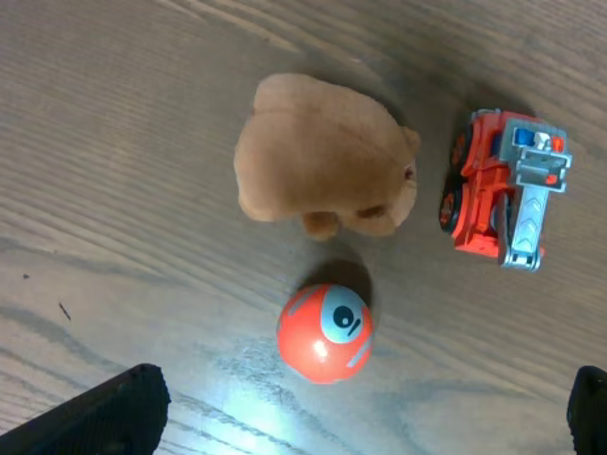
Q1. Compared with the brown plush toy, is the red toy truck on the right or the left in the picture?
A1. Right.

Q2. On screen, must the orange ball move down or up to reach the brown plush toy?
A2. Up.

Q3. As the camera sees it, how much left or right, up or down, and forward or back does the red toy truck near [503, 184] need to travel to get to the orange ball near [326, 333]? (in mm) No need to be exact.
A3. 100 millimetres left; 82 millimetres down; 8 millimetres back.

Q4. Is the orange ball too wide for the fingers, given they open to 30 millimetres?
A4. Yes.

